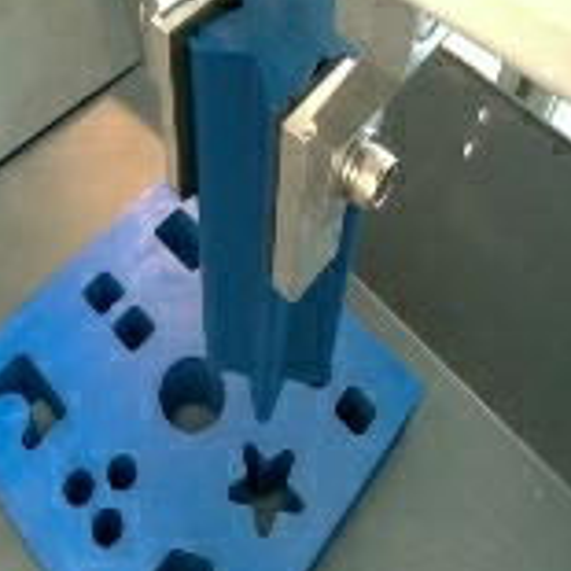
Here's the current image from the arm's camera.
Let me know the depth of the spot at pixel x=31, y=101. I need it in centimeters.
around 52.2 centimeters
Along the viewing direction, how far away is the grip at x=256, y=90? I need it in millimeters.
around 124 millimeters
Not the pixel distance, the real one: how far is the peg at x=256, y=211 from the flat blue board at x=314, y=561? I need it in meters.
around 0.247 meters
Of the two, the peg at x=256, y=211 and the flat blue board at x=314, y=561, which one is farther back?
the flat blue board
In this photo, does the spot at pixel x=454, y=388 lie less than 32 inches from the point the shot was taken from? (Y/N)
Y
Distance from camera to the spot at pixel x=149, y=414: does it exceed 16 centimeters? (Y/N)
Y
